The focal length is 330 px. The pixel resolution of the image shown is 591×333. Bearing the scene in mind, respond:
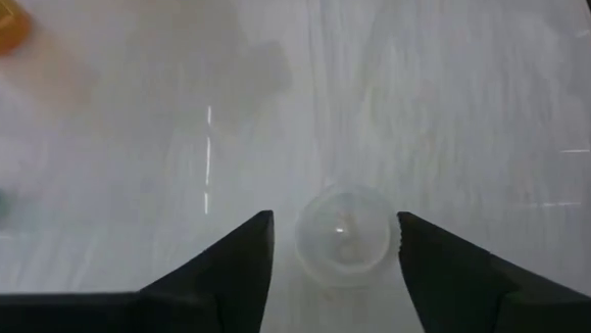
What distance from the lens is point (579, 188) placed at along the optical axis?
0.197 meters

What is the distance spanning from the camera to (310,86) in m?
0.208

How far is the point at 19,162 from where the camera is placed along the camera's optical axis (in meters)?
0.184

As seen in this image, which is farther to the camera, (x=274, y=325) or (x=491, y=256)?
(x=274, y=325)

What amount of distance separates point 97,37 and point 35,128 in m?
0.065

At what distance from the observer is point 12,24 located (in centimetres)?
18.7

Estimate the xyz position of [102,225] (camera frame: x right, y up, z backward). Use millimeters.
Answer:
(-102, -31, -177)

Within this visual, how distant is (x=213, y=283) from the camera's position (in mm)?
62

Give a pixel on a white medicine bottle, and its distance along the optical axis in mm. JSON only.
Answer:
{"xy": [344, 238], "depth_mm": 181}

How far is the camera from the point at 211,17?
0.695ft

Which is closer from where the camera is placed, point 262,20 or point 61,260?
point 61,260

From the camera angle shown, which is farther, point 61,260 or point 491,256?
point 61,260

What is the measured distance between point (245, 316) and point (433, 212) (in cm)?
14.6

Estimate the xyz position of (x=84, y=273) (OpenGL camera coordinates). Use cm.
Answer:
(-10.7, -5.4, -16.9)

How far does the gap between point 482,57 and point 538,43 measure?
0.154 feet

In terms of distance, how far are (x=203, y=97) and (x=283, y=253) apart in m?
0.104

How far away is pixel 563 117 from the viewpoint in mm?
212

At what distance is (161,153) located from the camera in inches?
7.49
